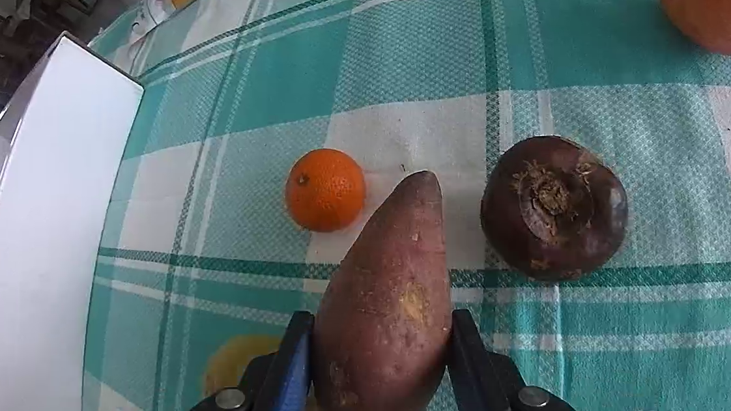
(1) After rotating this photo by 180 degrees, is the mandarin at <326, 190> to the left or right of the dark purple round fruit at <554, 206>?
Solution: Right
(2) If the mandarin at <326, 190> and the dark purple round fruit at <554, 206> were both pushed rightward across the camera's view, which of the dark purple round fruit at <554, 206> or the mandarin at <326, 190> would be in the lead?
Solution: The dark purple round fruit
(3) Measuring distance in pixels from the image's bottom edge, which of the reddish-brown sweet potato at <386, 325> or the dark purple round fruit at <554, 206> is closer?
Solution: The reddish-brown sweet potato
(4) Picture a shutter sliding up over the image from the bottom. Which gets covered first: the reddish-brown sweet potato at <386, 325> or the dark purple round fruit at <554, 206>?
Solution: The reddish-brown sweet potato
